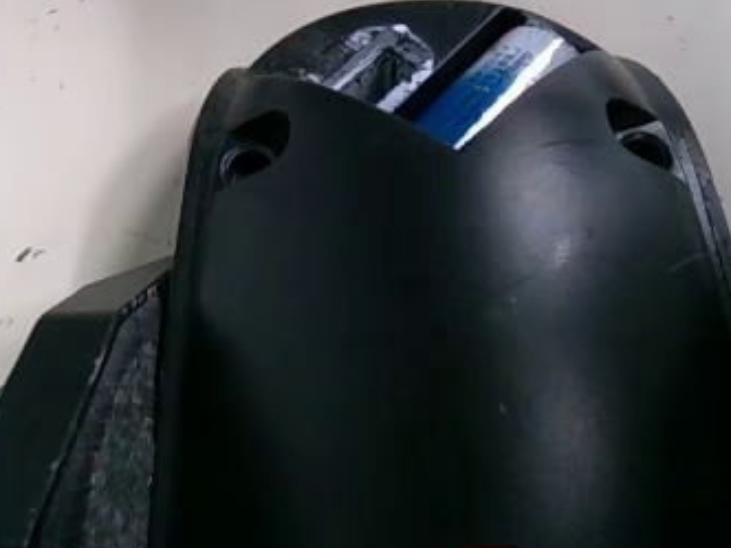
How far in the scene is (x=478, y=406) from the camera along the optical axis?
7.8cm

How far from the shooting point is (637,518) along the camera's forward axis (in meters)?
0.075

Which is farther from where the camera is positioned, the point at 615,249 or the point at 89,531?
the point at 615,249

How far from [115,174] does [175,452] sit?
0.174 feet

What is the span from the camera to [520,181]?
0.288ft

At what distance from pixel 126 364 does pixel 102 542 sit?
0.015 meters

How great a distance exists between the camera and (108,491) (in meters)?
0.067

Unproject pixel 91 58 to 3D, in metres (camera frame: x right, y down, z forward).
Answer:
(-0.042, -0.033, 0.129)

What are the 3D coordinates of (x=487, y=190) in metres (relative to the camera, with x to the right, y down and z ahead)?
(0.012, -0.009, 0.087)

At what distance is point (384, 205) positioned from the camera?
0.086m

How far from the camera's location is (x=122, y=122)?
123mm

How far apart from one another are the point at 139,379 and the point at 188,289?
0.012 meters

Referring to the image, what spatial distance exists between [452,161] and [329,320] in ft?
0.071

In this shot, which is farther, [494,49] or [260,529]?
[494,49]

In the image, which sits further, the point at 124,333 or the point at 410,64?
the point at 410,64

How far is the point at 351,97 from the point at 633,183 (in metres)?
0.031

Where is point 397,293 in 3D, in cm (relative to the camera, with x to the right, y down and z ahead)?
(0.3, 0.2, 8.2)

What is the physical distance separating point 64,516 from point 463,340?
1.48 inches

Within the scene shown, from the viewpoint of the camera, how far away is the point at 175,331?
0.083m

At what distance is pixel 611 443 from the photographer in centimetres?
7.7

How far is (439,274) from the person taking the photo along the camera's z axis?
0.273ft
